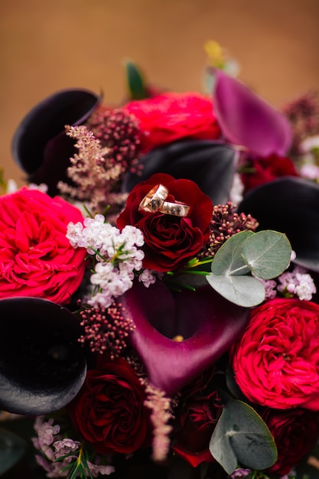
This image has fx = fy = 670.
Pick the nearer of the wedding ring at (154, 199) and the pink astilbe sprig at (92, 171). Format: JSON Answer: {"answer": "wedding ring"}
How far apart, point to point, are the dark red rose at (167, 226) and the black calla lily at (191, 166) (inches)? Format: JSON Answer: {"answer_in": 3.8}
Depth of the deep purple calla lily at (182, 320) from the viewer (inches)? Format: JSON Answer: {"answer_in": 17.4}
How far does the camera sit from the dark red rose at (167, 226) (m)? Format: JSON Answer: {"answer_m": 0.409}
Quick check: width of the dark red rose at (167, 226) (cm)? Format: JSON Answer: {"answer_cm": 5.8}
